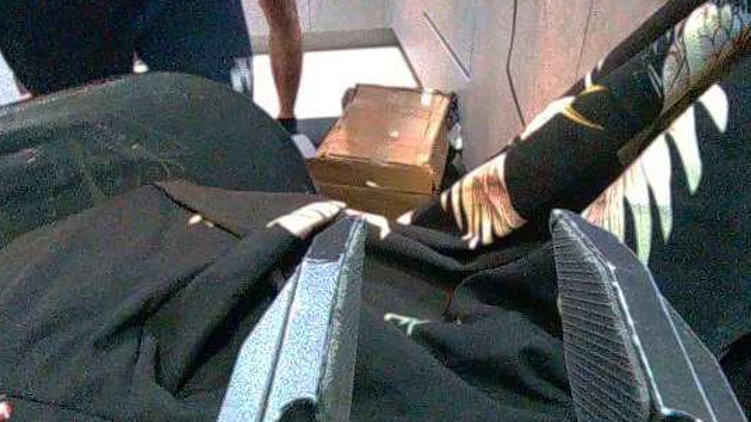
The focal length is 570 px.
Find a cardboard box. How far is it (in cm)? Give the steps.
Location: (379, 163)
Opposite edges: (330, 133), (444, 162)
Apparent size = √((444 − 330)² + (162 − 133)²) = 118 px
Real size ≈ 24.5 cm
Depth = focal length × real size / apparent size = 570 × 24.5 / 118 = 118.3 cm
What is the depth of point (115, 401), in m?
0.184
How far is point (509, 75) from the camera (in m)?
1.018
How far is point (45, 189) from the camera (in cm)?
37.5
